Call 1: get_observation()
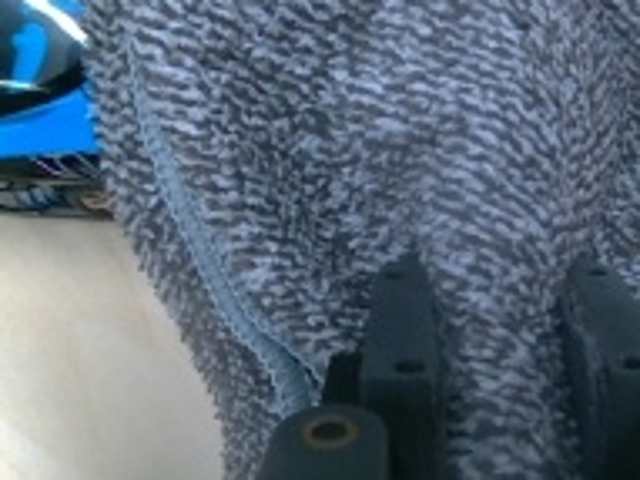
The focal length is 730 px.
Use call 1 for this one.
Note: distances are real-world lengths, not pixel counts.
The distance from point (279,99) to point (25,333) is 8.1 centimeters.
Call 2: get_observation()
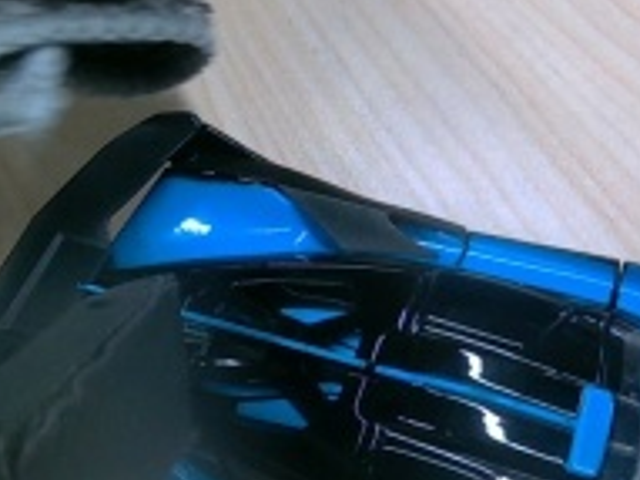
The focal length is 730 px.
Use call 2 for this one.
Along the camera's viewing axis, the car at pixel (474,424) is 9.4 centimeters out.
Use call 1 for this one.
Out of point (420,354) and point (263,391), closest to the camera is point (420,354).
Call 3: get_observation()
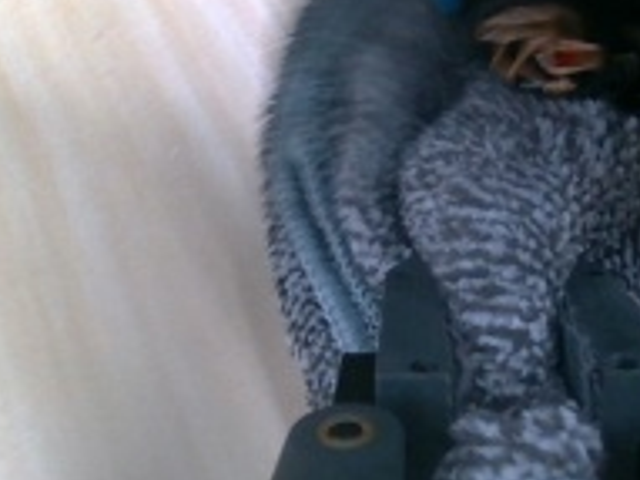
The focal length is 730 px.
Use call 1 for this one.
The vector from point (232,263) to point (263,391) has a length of 1.8 centimeters.
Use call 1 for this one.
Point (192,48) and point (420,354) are 5.1 centimeters apart.
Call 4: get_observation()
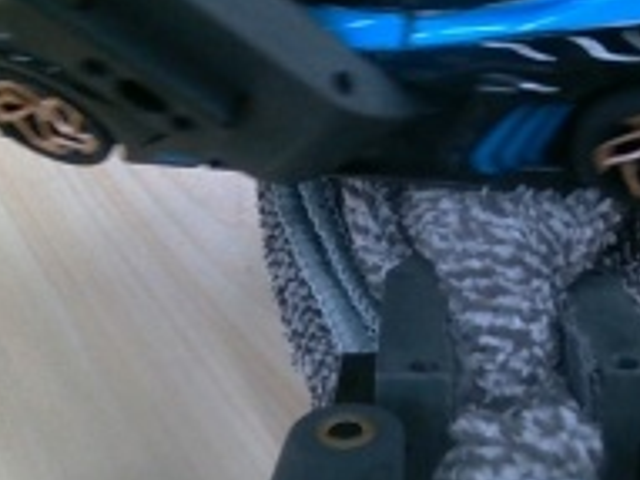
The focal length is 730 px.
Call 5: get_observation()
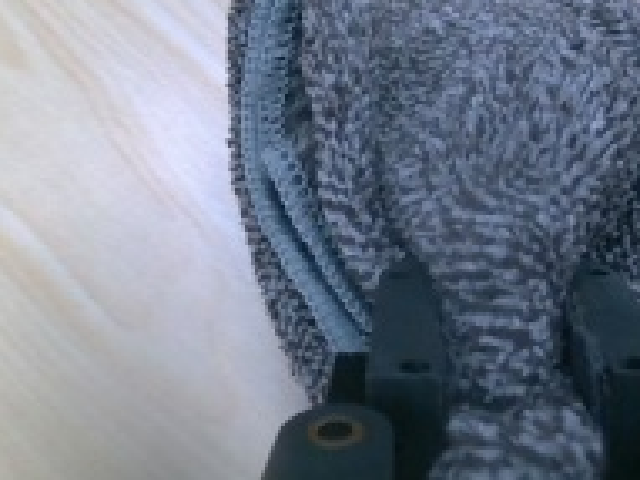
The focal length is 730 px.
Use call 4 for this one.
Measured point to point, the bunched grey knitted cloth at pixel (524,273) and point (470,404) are 1.7 centimeters apart.
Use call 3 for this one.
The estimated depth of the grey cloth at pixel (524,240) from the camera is 8.5 centimeters.
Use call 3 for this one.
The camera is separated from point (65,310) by 18.3 centimeters.
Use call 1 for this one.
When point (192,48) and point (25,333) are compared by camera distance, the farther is point (25,333).
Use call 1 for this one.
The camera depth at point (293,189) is 9.6 centimeters.
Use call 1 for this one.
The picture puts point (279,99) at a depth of 9.8 centimeters.
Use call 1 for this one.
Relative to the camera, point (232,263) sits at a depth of 9.6 centimeters.
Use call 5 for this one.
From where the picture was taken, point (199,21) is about 21.4 centimeters away.
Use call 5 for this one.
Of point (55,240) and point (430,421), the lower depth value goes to point (430,421).
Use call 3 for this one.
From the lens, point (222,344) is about 17.1 centimeters away.
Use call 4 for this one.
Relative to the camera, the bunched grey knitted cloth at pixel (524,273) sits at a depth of 8.3 centimeters.
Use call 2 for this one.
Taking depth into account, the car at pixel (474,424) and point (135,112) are 11.9 centimeters apart.
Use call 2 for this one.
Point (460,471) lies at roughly 9.3 centimeters from the camera.
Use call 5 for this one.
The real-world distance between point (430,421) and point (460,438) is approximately 0.4 centimeters.
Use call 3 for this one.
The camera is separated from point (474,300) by 8.2 centimeters.
